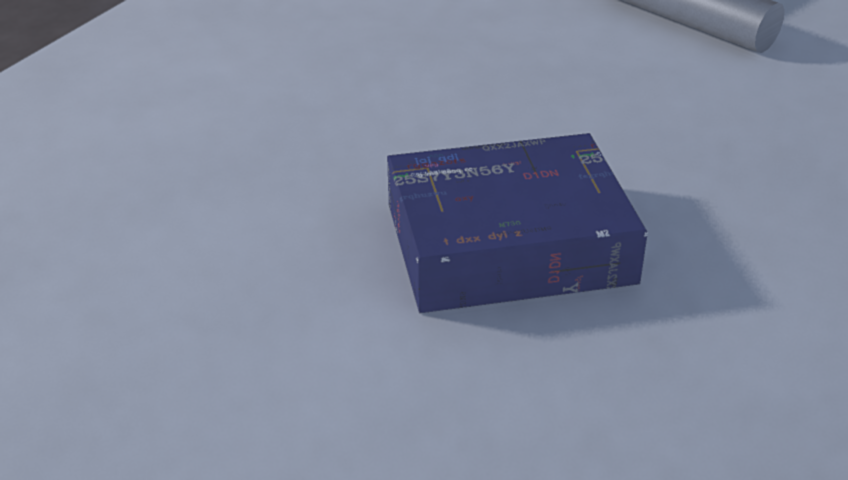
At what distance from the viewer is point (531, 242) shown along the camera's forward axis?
1.304 ft

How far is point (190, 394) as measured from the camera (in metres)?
0.375

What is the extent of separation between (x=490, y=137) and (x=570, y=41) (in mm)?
105

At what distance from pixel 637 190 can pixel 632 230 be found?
0.071 metres

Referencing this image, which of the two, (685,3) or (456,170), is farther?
(685,3)

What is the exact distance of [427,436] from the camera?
1.178 ft

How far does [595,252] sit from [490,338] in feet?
0.167

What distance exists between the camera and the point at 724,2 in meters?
0.562

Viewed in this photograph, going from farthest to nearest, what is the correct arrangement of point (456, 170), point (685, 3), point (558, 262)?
point (685, 3), point (456, 170), point (558, 262)

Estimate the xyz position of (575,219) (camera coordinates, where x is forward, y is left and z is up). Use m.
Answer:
(0.408, -0.057, 0.008)

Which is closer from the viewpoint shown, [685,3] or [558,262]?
[558,262]

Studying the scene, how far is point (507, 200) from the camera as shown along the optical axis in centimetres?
41.8

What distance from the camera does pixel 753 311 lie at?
407 millimetres

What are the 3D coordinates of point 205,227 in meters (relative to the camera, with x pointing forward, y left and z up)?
(0.451, 0.090, 0.005)

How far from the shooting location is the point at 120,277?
0.426 m

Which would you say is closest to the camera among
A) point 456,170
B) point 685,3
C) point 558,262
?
point 558,262

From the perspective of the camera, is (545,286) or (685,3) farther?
(685,3)

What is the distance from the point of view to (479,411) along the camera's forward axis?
0.368 meters

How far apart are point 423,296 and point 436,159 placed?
0.067 meters

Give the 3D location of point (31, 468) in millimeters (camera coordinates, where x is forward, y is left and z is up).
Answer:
(350, 126, -73)

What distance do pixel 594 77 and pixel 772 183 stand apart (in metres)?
0.115

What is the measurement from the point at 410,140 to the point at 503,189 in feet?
0.297

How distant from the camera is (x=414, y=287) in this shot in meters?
0.410
